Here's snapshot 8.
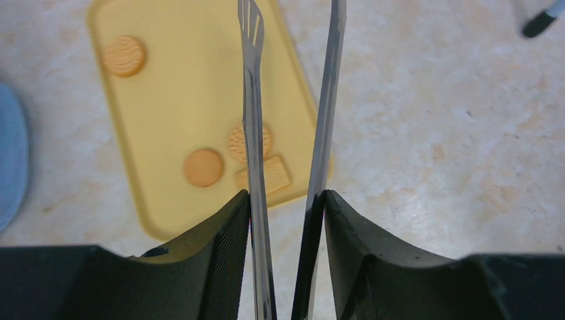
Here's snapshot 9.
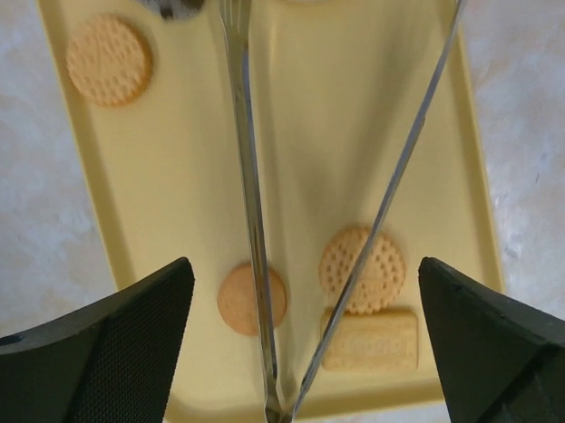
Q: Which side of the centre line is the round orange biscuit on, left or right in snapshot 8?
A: left
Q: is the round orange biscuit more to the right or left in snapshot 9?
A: left
